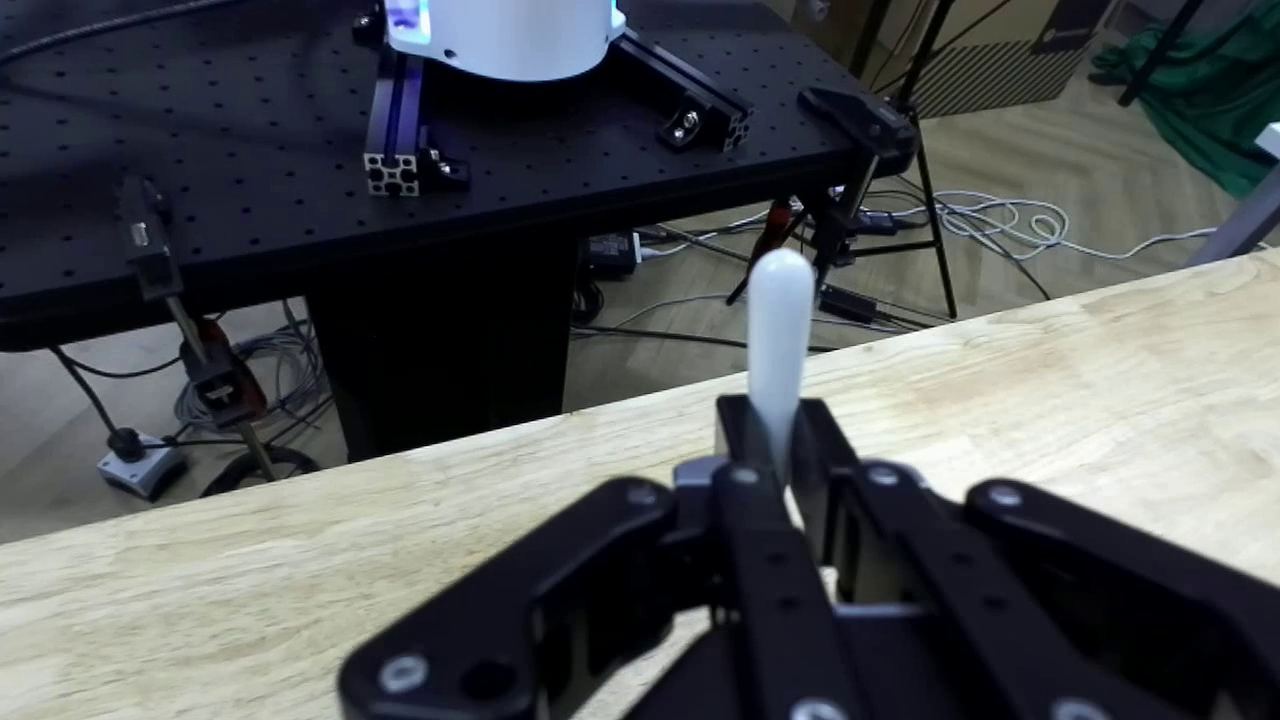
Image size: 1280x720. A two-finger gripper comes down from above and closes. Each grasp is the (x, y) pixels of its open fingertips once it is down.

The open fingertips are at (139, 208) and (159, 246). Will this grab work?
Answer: No

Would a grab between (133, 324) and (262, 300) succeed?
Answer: No

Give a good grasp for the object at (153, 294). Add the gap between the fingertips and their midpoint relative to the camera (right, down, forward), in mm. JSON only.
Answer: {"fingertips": [[109, 247], [188, 231]], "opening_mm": 38, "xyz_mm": [-272, -69, 404]}

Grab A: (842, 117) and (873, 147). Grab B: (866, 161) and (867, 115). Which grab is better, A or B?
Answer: B

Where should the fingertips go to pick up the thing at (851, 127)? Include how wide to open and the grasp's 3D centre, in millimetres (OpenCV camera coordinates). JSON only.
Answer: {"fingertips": [[836, 142], [905, 136]], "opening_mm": 68, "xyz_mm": [183, -181, 591]}

